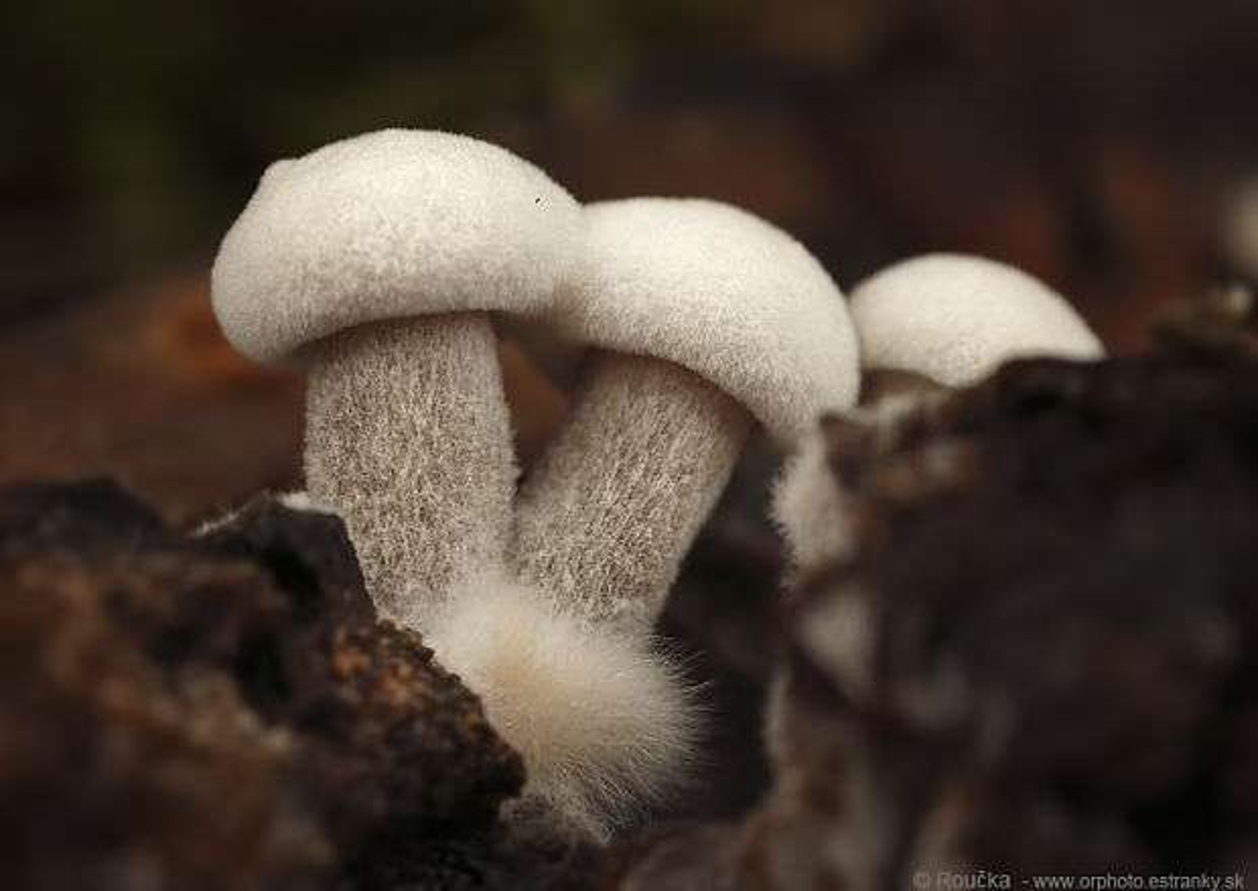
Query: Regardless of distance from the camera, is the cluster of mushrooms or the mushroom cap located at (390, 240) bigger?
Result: The cluster of mushrooms
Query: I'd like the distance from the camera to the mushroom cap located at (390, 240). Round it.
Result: 3 inches
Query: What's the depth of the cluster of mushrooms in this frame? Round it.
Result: 3 inches
